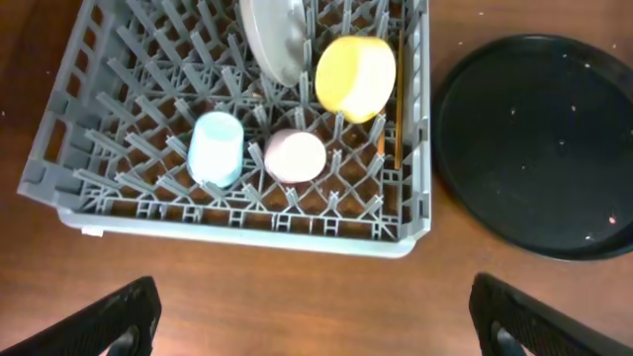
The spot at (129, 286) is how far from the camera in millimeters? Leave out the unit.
84
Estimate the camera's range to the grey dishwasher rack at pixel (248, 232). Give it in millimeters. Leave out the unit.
426
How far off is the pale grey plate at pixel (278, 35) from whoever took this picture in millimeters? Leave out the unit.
415
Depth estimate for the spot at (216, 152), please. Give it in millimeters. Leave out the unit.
383
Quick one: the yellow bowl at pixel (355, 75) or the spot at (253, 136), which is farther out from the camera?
spot at (253, 136)
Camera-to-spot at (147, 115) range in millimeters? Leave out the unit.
493
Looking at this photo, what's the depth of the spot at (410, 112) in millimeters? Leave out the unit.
451
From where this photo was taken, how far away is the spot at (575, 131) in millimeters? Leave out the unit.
496
